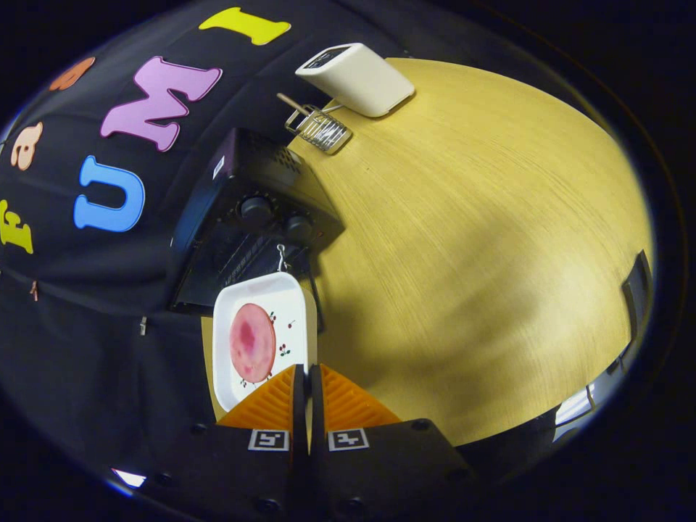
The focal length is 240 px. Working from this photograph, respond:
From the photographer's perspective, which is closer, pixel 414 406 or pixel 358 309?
pixel 414 406

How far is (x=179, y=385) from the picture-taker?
0.634 metres

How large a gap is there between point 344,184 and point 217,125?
52.4cm

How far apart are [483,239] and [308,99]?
72.1 cm

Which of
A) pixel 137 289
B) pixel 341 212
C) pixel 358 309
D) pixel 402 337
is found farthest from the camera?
pixel 137 289

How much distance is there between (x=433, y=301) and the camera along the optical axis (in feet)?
0.779

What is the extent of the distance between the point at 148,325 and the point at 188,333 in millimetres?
191

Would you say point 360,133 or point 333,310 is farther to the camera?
point 360,133

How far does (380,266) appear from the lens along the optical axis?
0.979ft

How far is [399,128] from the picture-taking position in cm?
32.3

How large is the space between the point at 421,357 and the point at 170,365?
96.1cm

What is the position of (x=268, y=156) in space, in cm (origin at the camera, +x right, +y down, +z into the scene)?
(-11.3, -18.4, 31.2)

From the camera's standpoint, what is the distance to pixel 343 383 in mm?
114

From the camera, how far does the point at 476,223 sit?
8.84 inches

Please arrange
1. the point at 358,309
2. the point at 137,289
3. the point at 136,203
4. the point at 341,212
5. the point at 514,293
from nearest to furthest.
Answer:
the point at 514,293 < the point at 358,309 < the point at 341,212 < the point at 136,203 < the point at 137,289

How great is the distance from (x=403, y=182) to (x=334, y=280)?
0.186m

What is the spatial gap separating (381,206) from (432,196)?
0.077 m

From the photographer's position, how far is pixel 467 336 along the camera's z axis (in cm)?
20.2

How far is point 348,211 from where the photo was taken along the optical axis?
36.2 centimetres

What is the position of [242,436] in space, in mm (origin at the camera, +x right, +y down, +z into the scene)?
(-33, 70, 54)

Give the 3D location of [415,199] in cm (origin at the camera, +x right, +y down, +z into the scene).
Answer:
(8.8, -8.8, 28.4)

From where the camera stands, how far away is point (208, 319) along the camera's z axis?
607 mm
